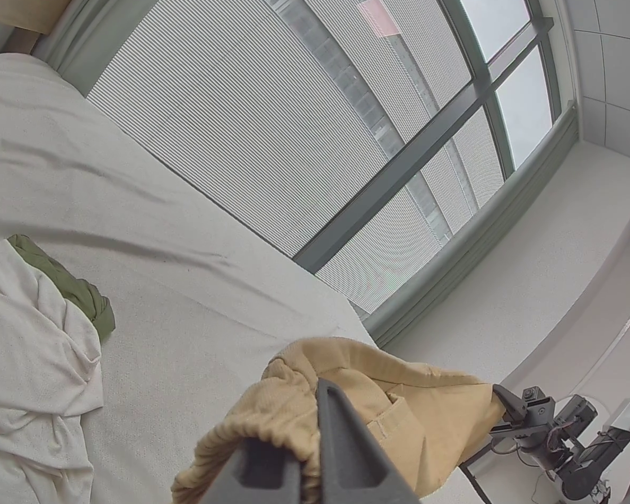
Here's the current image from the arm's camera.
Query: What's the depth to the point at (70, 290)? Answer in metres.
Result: about 0.25 metres
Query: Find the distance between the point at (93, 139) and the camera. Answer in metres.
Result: about 0.57 metres
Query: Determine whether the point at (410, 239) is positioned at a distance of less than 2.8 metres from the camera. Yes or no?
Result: yes
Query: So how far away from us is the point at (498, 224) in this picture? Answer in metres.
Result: about 1.85 metres
